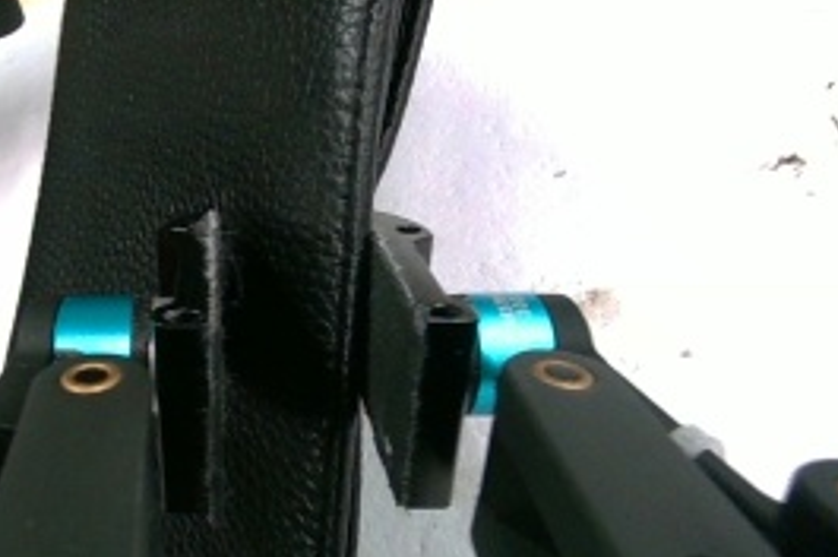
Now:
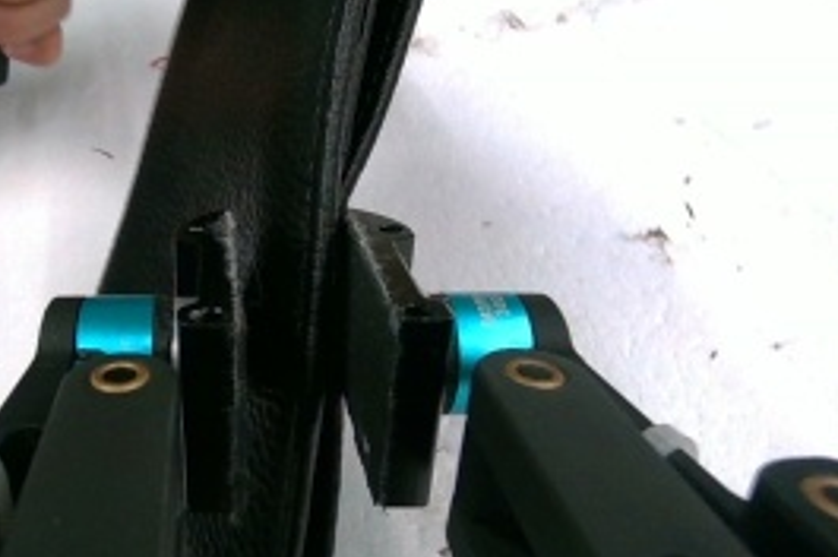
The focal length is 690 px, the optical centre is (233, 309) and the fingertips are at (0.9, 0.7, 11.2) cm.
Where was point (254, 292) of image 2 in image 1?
[234, 292]
